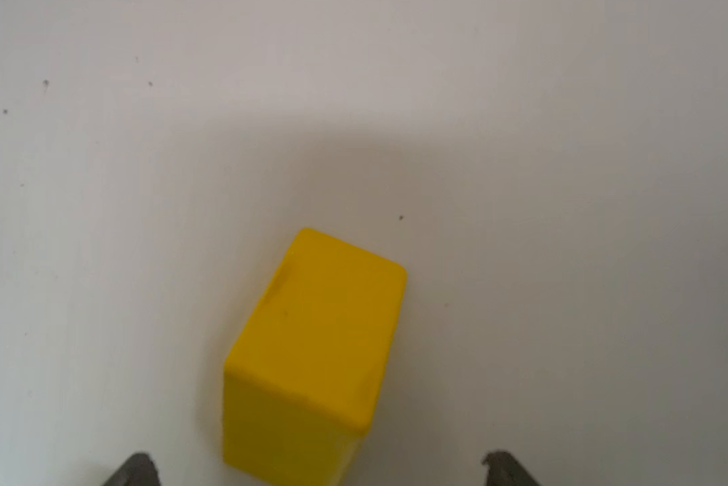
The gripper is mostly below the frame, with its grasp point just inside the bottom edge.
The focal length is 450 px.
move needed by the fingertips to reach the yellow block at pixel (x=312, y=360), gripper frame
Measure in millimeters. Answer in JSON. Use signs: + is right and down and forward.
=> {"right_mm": -1, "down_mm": -27, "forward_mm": 5}
